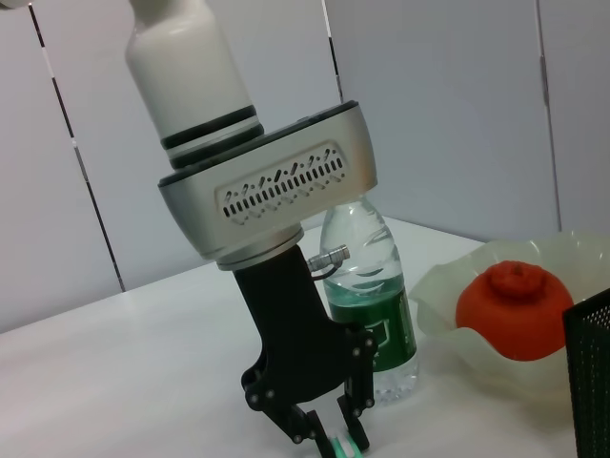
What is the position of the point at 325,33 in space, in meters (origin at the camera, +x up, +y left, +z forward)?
(0.306, -0.022, 0.904)

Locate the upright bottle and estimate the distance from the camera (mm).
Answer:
[367, 303], 412 mm

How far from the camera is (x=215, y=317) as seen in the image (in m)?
0.67

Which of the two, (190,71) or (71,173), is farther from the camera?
(71,173)

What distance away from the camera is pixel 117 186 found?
32.58 inches

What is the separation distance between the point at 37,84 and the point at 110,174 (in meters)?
0.14

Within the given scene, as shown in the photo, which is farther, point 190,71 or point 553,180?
point 553,180

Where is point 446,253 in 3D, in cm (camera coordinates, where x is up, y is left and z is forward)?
(-2.8, -16.6, 71.1)

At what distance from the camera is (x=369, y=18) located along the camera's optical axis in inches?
31.44

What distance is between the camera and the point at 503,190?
0.66m

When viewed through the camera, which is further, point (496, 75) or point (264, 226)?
point (496, 75)

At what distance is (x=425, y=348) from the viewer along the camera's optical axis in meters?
0.50

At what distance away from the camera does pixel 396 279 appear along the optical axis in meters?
0.42

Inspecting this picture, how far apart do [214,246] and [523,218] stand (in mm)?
451

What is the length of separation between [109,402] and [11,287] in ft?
1.17

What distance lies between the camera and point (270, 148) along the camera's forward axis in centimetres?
29.7

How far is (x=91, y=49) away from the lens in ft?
2.56

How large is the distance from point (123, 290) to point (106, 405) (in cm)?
35.4
